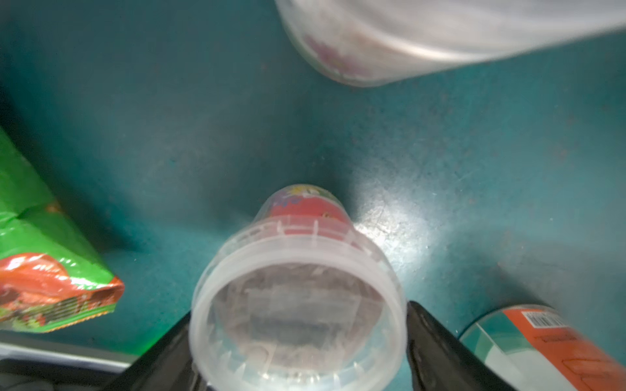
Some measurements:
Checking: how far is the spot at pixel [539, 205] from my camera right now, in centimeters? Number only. 12.6
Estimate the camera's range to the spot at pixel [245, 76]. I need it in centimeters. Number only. 10.3
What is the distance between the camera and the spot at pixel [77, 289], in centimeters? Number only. 10.9
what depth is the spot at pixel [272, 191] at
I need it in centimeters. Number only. 12.2
